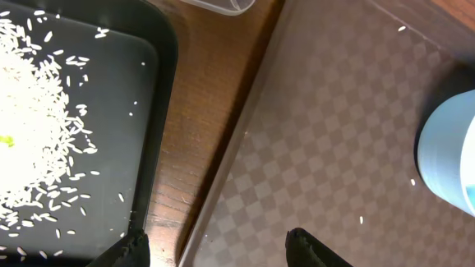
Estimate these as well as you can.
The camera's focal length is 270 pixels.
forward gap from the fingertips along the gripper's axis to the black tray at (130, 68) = 11.2 centimetres
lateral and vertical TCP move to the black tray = 5.6 centimetres to the left, 4.2 centimetres up
